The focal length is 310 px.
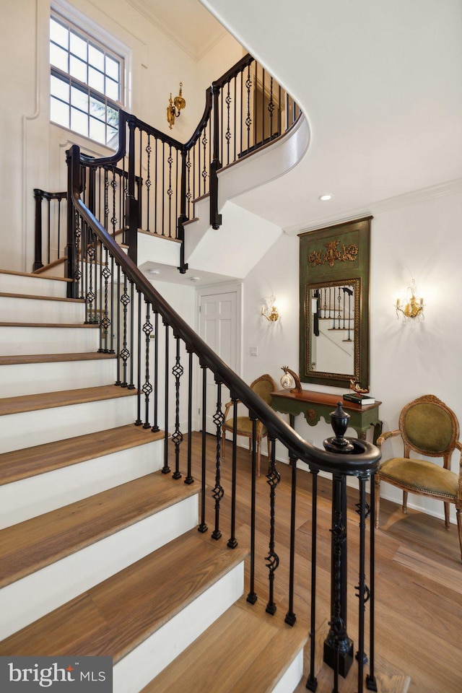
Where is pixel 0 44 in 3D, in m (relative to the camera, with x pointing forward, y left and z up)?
(3.50, 2.57, 3.37)

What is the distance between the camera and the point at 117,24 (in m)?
4.48

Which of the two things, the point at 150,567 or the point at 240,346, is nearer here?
the point at 150,567

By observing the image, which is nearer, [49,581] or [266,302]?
[49,581]

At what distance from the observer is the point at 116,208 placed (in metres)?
4.34

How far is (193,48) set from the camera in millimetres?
5391

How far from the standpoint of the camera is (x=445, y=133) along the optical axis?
193 centimetres

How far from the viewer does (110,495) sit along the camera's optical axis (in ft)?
4.87

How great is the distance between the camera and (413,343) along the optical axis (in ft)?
9.59

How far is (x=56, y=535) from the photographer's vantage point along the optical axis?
3.86 ft

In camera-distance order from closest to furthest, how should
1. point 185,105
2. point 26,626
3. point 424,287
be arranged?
1. point 26,626
2. point 424,287
3. point 185,105

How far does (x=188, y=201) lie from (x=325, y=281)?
1898mm

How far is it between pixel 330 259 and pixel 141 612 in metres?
3.31

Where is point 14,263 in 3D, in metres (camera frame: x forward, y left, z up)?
(3.66, 2.52, 0.97)

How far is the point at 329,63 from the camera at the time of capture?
4.72 ft

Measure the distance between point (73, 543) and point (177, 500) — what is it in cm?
46

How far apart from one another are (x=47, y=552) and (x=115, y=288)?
3.59 m

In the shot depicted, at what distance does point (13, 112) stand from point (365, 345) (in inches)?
186

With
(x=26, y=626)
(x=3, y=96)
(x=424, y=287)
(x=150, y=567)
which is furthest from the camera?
(x=3, y=96)

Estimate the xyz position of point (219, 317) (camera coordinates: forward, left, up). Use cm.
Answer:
(476, 17, 43)

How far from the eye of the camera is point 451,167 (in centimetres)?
239

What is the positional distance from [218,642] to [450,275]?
9.93 ft

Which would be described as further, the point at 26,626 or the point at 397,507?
the point at 397,507
